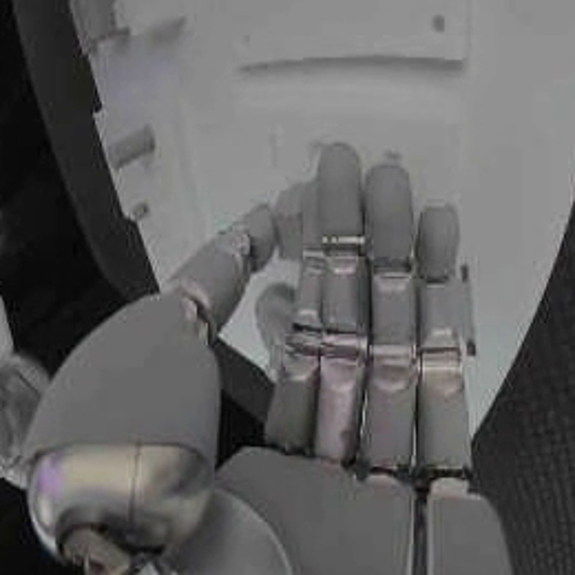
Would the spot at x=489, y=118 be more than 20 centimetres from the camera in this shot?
no
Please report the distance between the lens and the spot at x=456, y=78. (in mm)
about 93 millimetres
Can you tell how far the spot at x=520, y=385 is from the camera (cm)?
about 13.6 centimetres
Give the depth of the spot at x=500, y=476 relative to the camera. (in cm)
about 17.2 centimetres
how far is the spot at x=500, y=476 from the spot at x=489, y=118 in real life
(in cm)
about 19.3 centimetres
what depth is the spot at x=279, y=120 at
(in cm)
about 14.3 centimetres
